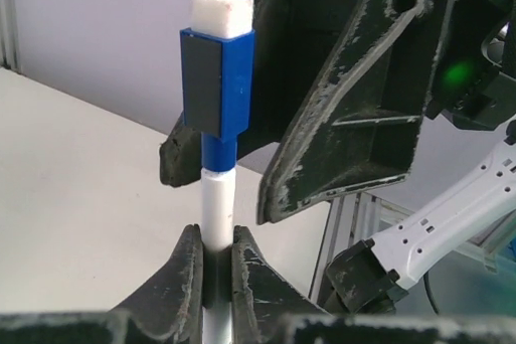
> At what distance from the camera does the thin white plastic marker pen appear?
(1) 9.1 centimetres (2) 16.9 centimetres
(1)
